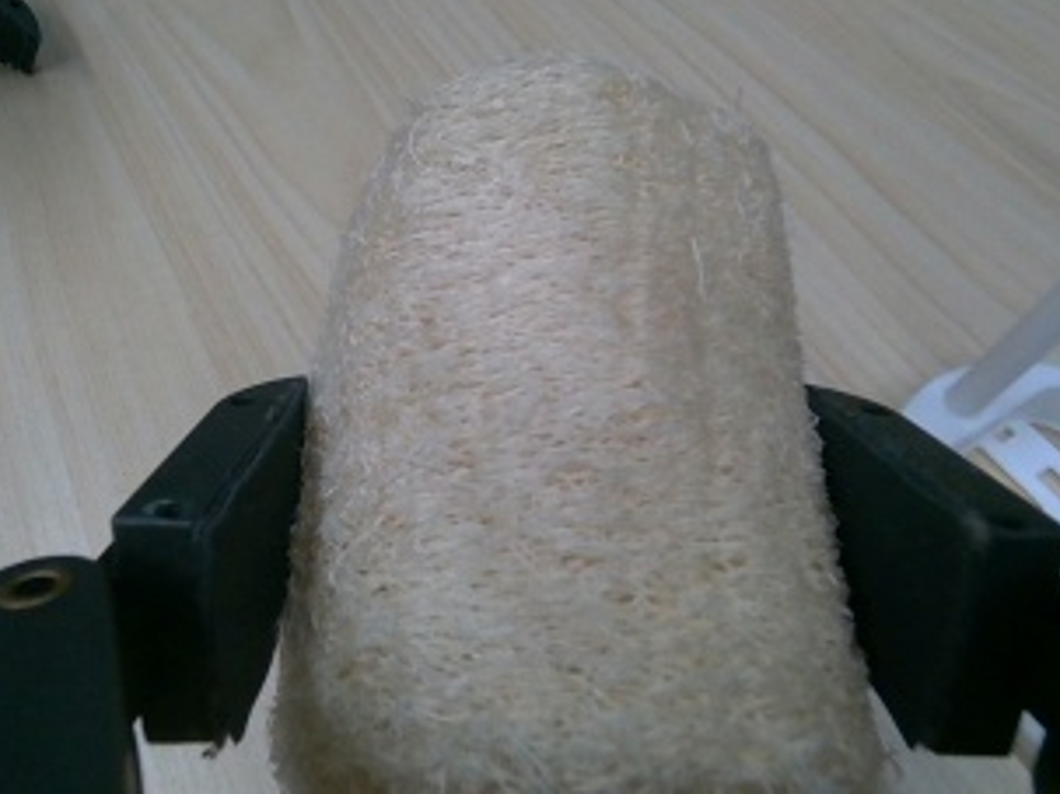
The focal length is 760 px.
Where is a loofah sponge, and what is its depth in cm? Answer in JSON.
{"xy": [568, 627], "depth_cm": 5.5}
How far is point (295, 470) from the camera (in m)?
0.083
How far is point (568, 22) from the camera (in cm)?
25.5
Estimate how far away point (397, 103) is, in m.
0.238
